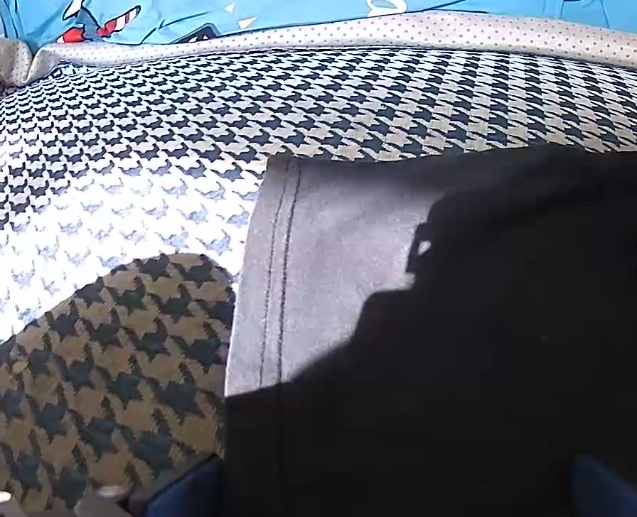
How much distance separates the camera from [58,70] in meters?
0.613

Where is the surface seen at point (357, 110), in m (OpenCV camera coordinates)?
(0.024, -0.102, 0.354)

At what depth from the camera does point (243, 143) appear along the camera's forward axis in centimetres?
33.7

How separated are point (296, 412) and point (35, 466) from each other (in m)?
0.096

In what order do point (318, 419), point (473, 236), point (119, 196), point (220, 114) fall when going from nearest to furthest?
1. point (318, 419)
2. point (473, 236)
3. point (119, 196)
4. point (220, 114)

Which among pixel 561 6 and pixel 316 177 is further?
pixel 561 6

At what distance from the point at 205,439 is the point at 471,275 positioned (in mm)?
116

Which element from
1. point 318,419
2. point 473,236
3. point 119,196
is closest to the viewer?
point 318,419

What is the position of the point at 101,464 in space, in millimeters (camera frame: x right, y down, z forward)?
(-73, 64, 154)

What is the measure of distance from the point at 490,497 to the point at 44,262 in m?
0.239

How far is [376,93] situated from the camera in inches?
14.73

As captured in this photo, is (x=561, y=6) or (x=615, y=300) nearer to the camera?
(x=615, y=300)

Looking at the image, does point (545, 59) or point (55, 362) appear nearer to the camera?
point (55, 362)

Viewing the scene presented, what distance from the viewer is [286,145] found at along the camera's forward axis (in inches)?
12.84

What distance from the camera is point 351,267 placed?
0.209 meters

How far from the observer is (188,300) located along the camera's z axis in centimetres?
21.8

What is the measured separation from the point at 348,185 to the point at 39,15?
60.8cm

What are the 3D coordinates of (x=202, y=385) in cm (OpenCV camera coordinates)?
(-4.1, 4.2, 17.6)

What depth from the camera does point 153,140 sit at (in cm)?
35.9

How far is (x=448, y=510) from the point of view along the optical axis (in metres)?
0.127

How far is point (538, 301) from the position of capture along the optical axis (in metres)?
0.185

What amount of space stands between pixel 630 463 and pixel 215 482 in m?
0.119

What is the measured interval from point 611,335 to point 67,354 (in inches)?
8.27
